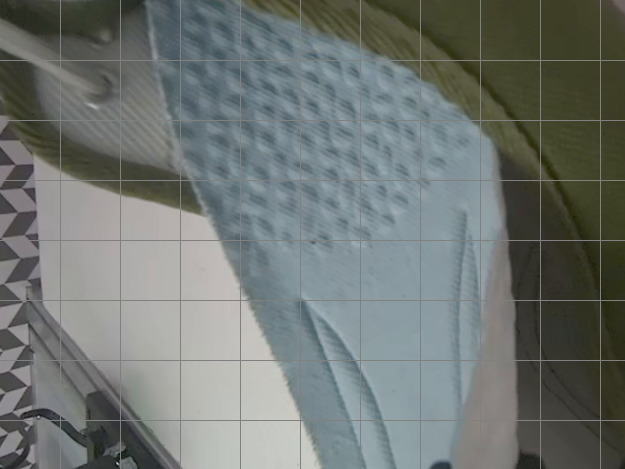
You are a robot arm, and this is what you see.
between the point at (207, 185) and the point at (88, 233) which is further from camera point at (88, 233)
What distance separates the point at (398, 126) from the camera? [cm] 9.6
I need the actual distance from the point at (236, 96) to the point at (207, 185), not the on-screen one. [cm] 1.8
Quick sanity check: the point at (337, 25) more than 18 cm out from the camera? Nope
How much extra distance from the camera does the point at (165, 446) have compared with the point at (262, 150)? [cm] 30.8
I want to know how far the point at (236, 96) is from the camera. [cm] 10.1
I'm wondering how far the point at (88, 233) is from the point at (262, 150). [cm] 40.1
